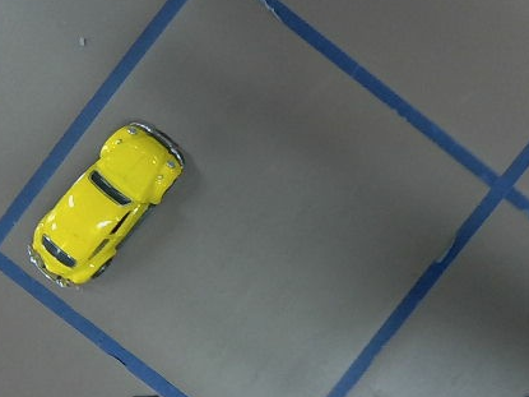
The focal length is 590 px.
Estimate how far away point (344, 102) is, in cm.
38.1
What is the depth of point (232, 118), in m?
0.382
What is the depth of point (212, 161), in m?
0.383
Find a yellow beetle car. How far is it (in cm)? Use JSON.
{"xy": [77, 239], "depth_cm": 34.8}
